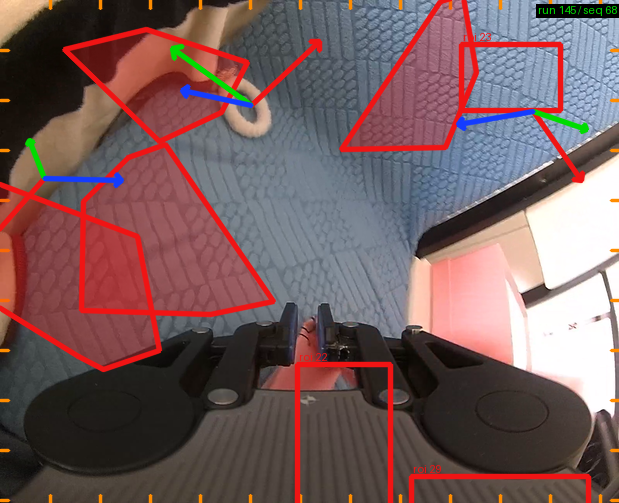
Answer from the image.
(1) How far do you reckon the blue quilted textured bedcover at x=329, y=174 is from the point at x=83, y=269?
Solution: 272 mm
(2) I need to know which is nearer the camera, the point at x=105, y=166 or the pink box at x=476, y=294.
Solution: the point at x=105, y=166
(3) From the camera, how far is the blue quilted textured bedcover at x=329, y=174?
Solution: 344 mm
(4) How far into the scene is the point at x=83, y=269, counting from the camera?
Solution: 146 mm
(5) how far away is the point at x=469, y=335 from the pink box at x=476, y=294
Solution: 64 mm
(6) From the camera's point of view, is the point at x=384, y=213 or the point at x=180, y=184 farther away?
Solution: the point at x=384, y=213
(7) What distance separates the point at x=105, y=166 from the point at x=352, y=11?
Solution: 263 mm
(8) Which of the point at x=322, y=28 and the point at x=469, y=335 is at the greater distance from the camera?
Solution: the point at x=469, y=335
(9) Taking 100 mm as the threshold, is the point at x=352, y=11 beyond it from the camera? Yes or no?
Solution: yes
